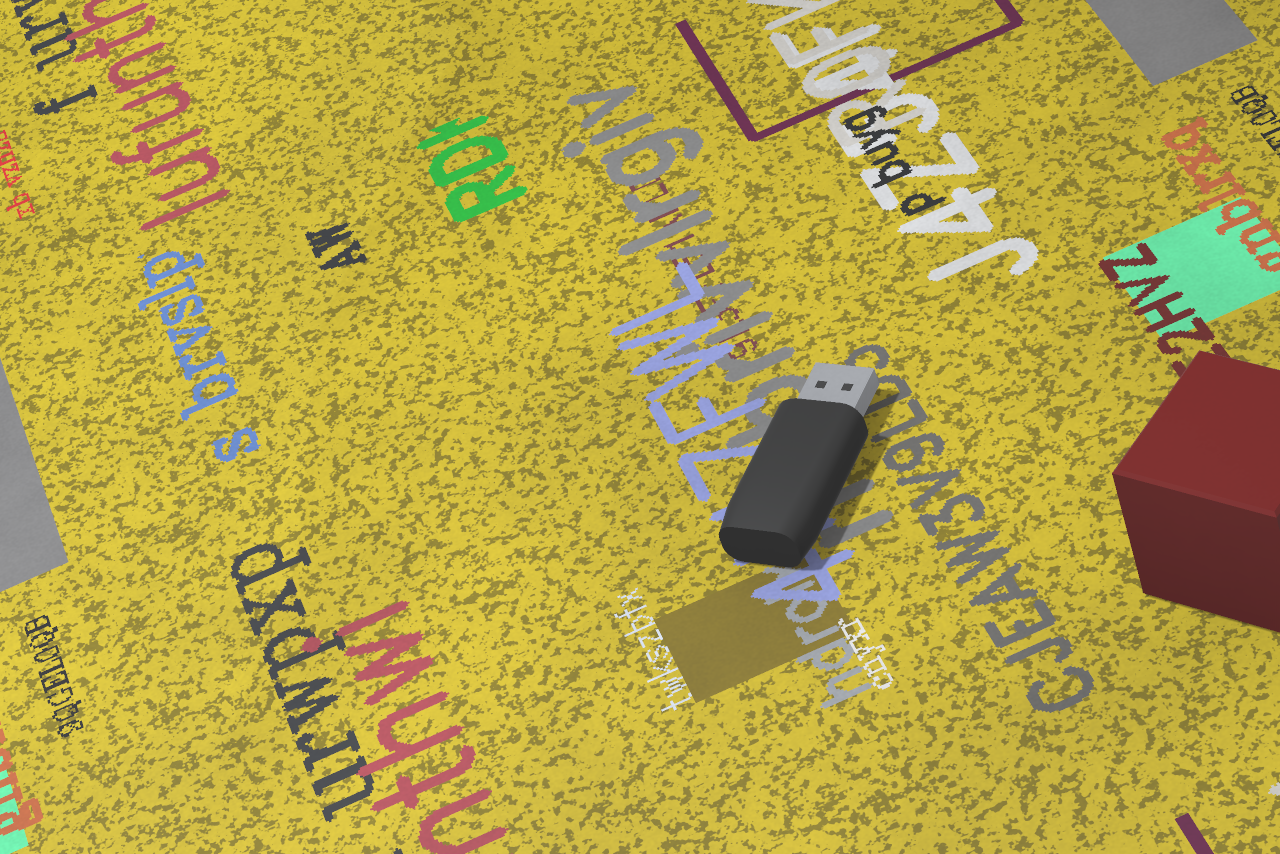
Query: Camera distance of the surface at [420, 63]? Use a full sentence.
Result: The surface at [420, 63] has a depth from the camera of 84 centimeters.
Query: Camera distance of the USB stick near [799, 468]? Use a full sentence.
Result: Seen from the camera, the USB stick near [799, 468] lies at a depth of 70 centimeters.
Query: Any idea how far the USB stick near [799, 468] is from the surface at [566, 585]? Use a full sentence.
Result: The actual distance between the USB stick near [799, 468] and the surface at [566, 585] is close to 5 centimeters.
